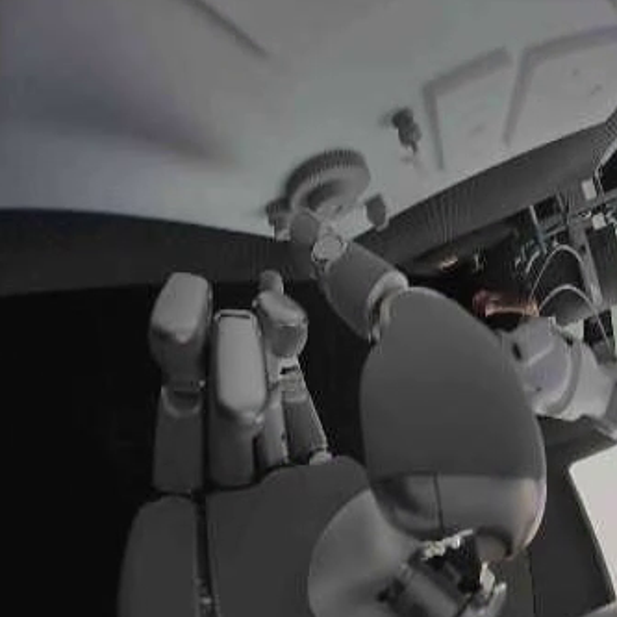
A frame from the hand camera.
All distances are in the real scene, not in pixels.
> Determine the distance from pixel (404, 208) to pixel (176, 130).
About 261mm
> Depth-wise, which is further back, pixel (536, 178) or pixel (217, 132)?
Pixel (536, 178)
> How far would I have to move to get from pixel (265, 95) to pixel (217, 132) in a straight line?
About 28mm
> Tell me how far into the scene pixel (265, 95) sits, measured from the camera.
About 95mm
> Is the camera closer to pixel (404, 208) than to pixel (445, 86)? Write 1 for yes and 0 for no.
0
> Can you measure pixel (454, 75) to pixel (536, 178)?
About 356mm
